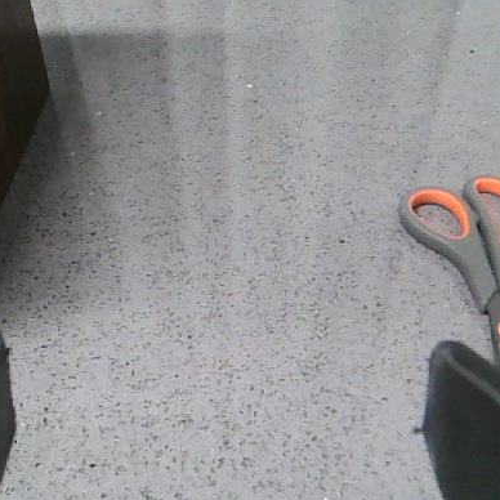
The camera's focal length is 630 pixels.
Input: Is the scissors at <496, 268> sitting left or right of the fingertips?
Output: right
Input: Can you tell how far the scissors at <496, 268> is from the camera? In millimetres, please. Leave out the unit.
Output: 337
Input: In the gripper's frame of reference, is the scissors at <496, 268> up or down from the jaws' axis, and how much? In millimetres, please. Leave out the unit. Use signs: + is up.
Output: -76
